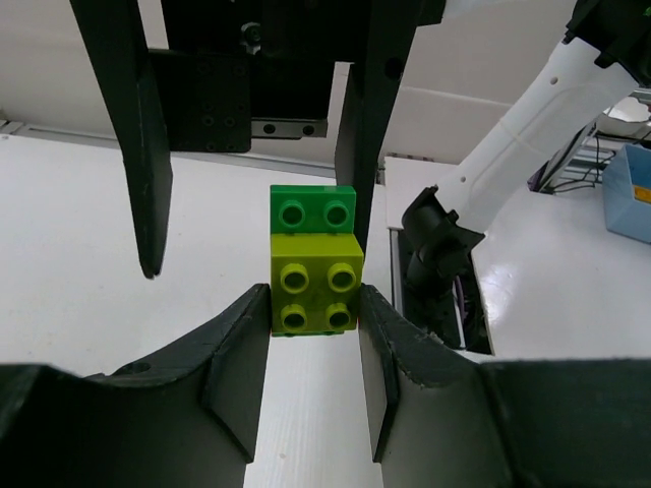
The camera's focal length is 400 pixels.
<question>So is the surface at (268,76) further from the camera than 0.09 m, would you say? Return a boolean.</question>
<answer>True</answer>
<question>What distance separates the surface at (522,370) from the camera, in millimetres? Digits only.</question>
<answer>33</answer>
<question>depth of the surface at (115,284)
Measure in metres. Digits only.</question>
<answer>0.505</answer>
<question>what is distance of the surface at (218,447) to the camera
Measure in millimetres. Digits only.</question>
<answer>77</answer>
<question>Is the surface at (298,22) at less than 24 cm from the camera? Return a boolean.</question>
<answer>True</answer>
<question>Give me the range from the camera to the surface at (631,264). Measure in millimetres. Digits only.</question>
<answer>641</answer>
